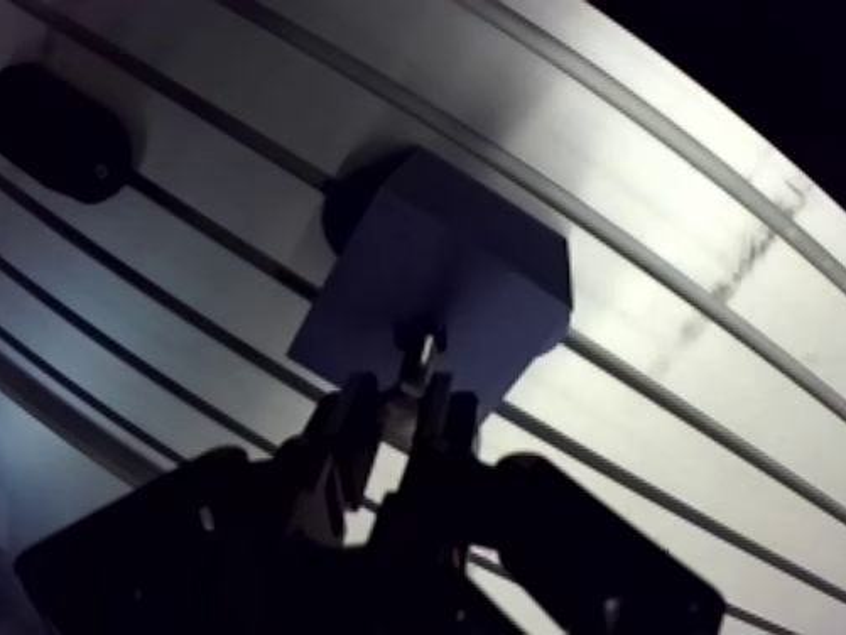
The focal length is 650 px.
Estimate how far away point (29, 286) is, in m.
0.299
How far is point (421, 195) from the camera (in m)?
0.210
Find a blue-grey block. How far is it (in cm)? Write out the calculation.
Position in the image: (451, 260)
Edges: (339, 256), (569, 316)
Size in pixels = sqrt((569 - 339)**2 + (316 - 256)**2) = 238 px
True size ~ 7.8 cm
Depth = focal length * true size / size in pixels = 650 * 7.8 / 238 = 21.3 cm
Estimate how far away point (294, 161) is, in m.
0.268
